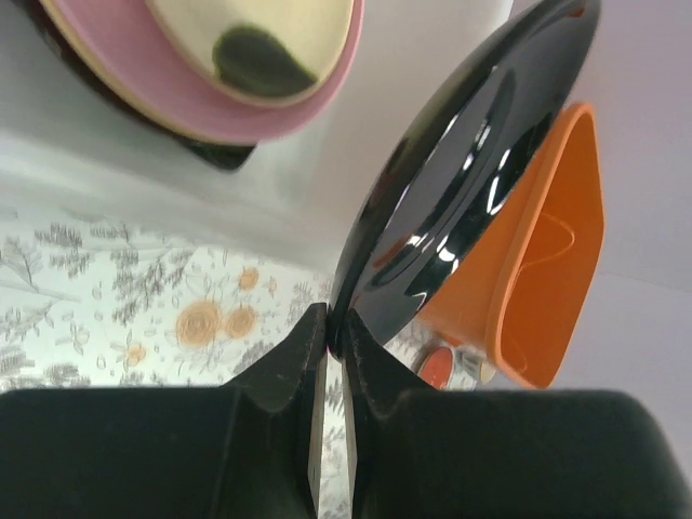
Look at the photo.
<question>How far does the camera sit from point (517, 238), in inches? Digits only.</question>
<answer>14.2</answer>
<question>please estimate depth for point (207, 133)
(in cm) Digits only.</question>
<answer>22.3</answer>
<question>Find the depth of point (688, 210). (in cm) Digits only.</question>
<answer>55.4</answer>
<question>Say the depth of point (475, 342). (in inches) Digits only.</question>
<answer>15.5</answer>
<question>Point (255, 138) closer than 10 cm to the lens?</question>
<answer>no</answer>
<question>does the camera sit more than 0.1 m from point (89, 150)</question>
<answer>yes</answer>
